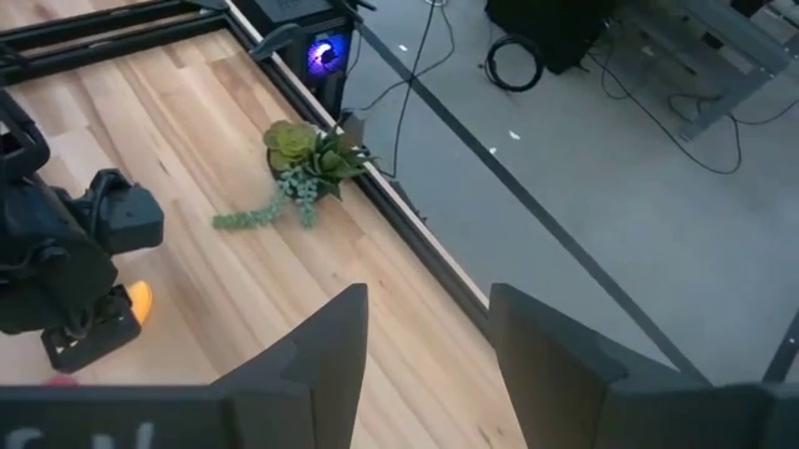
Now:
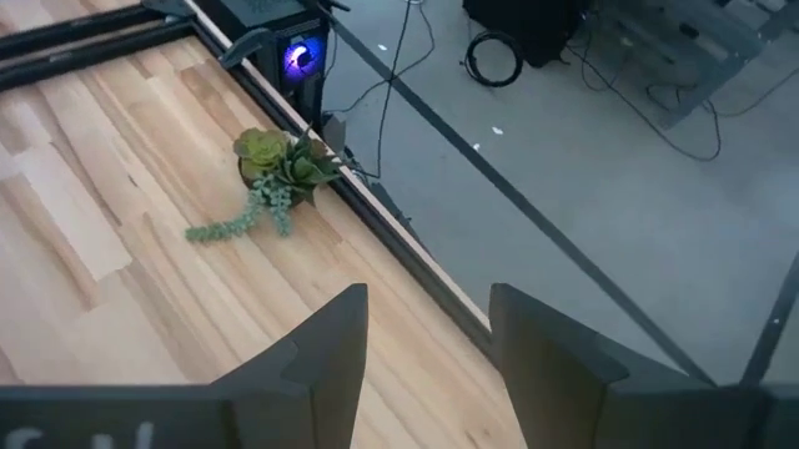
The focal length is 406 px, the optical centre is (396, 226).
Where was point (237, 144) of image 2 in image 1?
[267, 135]
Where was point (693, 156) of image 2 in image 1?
[712, 169]
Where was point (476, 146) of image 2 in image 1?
[492, 150]
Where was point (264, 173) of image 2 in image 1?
[291, 165]
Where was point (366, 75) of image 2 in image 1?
[386, 74]
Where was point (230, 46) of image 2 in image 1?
[261, 40]
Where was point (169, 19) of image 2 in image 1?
[203, 11]
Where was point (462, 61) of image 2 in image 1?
[482, 65]
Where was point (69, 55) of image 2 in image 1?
[107, 43]
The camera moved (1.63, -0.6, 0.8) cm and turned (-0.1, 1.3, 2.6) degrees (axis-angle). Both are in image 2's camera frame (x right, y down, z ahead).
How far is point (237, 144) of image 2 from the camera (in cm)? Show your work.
Same point in image 1: (267, 135)
Lens distortion: small
Without the rotation = (267, 135) rotated by (0.1, -1.3, -2.6) degrees = (253, 140)
Parallax in x = 253 - 237 = 16 px
Pixels from centre = 253 - 396 = -143 px
Depth = (focal length * move right - pixels from centre * move ahead) / parallax = (406 * 1.63 - (-143) * 0.8) / 16 = (661.78 - (-114.4)) / 16 = 776.18 / 16 = 48.5 cm
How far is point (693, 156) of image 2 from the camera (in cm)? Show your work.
Same point in image 1: (712, 169)
Lens distortion: small
Without the rotation = (712, 169) rotated by (0.1, -1.3, -2.6) degrees = (695, 155)
Parallax in x = 695 - 693 = 2 px, too small to triangulate
Depth ~ 227.0 cm
